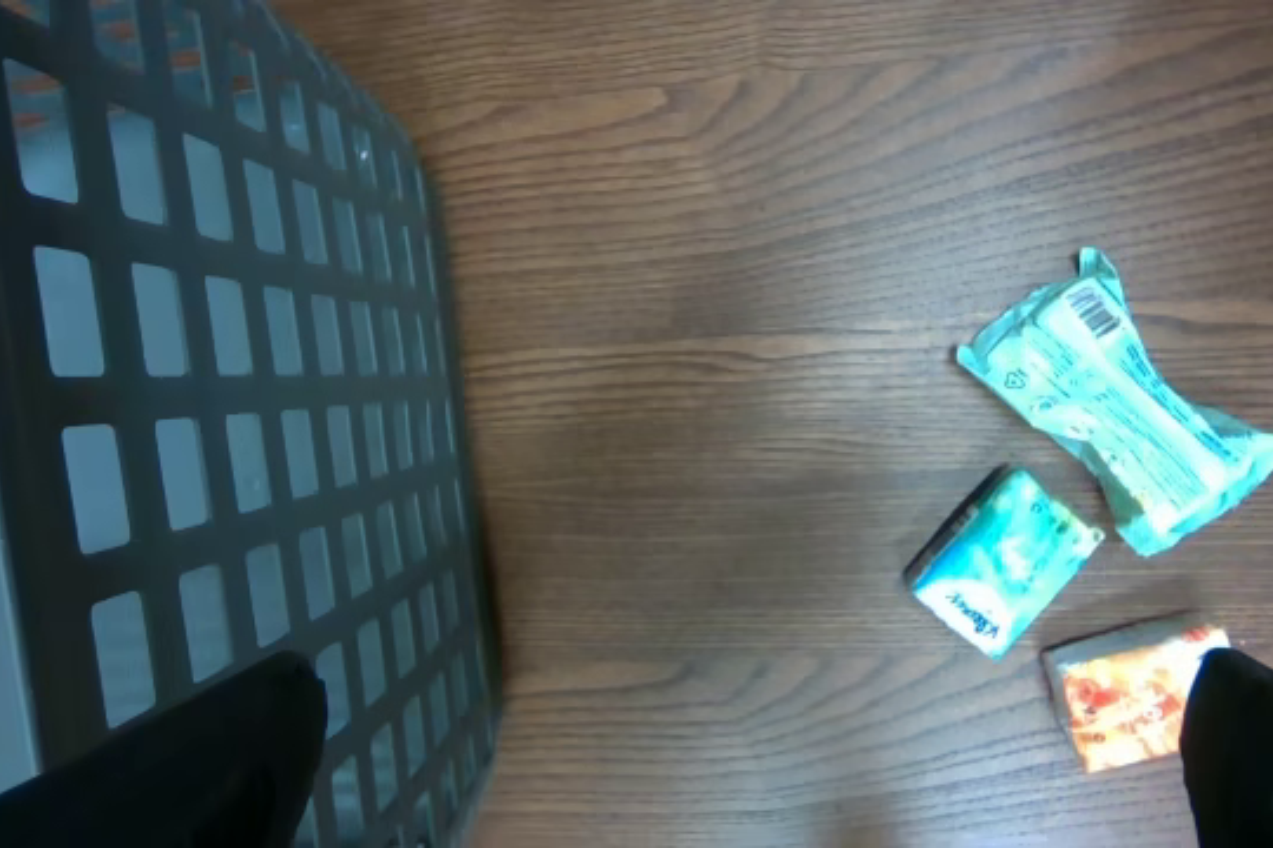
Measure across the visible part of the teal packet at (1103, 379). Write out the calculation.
Real size ≈ 12.2 cm
Edge pixels: (1027, 297), (1225, 509)
Size in the image = √((1225 − 1027)² + (509 − 297)²) = 290 px
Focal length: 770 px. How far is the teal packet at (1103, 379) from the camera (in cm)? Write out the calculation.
Distance = focal length × real size / size in the image = 770 × 12.2 / 290 = 32.4 cm
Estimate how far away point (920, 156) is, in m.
0.36
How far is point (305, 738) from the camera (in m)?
0.08
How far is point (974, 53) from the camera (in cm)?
35.2
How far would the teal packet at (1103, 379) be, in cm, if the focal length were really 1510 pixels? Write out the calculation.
Distance = focal length × real size / size in the image = 1510 × 12.2 / 290 = 63.5 cm
